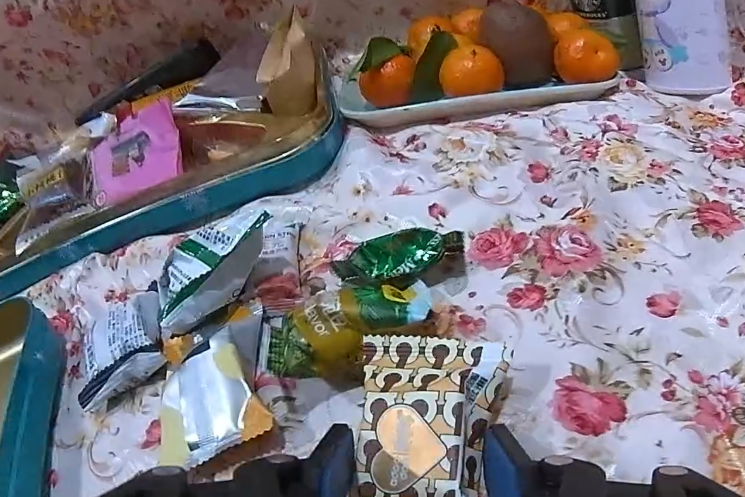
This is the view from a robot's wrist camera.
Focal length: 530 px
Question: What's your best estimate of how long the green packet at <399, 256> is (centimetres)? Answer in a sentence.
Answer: From one end to the other, the green packet at <399, 256> is roughly 5.8 centimetres.

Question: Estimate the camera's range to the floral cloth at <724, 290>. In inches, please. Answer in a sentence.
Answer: Seen from the camera, the floral cloth at <724, 290> lies at a depth of 7.5 inches.

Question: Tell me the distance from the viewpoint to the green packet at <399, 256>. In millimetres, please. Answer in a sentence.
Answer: The estimated depth of the green packet at <399, 256> from the camera is 211 millimetres.

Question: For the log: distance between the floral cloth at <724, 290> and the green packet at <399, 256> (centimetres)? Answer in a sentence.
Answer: The segment joining the floral cloth at <724, 290> and the green packet at <399, 256> has a length of 13.5 centimetres.

